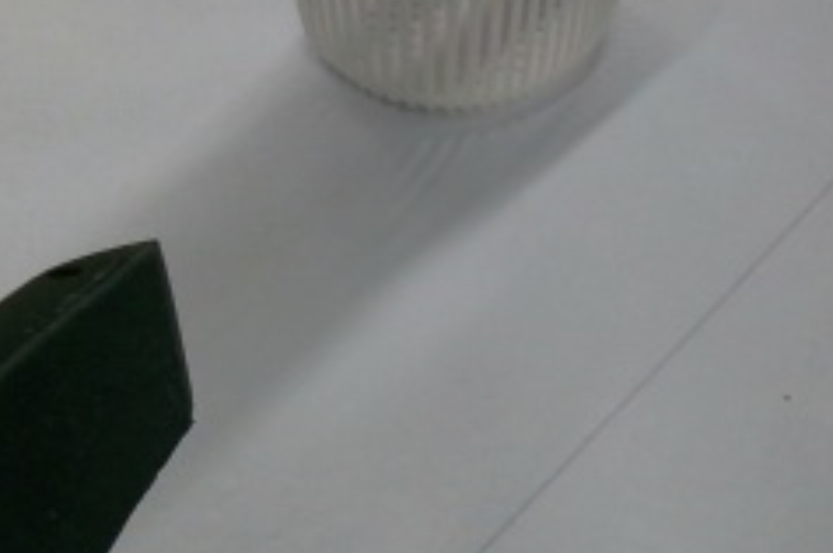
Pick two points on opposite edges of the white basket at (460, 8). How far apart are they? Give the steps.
Actual span ≈ 11.0 cm
Opposite edges: (299, 15), (610, 15)
Span in the image = 610 − 299 = 311 px
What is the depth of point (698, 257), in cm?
25.4
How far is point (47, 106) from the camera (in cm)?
25.5
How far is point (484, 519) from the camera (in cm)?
20.0
